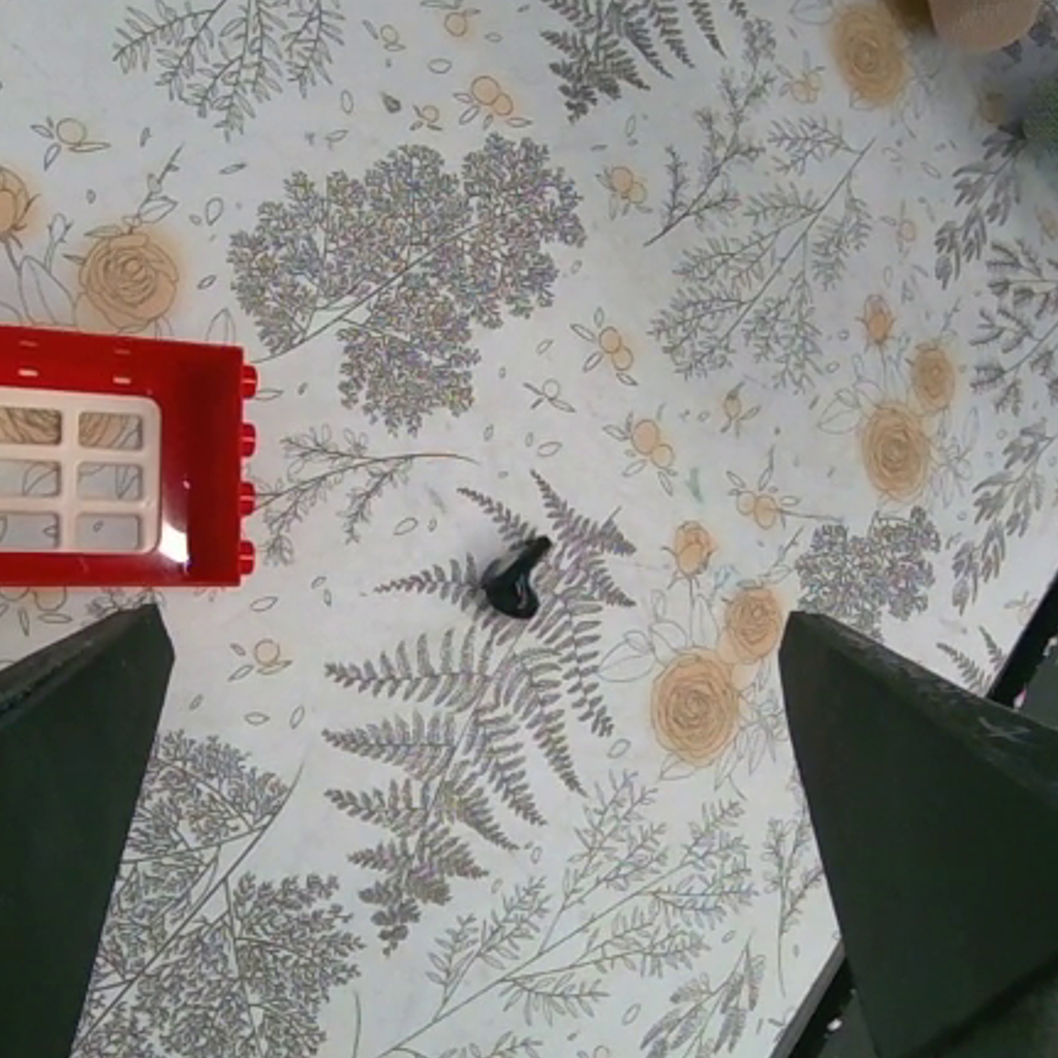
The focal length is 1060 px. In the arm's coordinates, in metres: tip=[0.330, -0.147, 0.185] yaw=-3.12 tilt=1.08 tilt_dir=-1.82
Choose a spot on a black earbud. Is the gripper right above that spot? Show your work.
Black earbud: at (509, 578)
Where the gripper would land: (201, 647)
Offset right in the image ≈ 0.093 m
Offset up in the image ≈ 0.022 m
Image right, in the arm's axes = (cos(yaw), sin(yaw)) = (cos(-3.12), sin(-3.12)) = (-1.000, -0.022)
Image up, in the arm's axes = (-sin(yaw), cos(yaw)) = (0.022, -1.000)
Move = offset right × image right + offset up × image up = 0.093 × (-1.000, -0.022) + 0.022 × (0.022, -1.000) = (-0.093, -0.024) m
Target = tip + move = (0.330, -0.147) + (-0.093, -0.024) = (0.237, -0.171) m
Distance to move = √((-0.093)² + (-0.024)²) = 0.096 m
Lined up (within 0.02 m)? 0.096 ≥ 0.02, so no
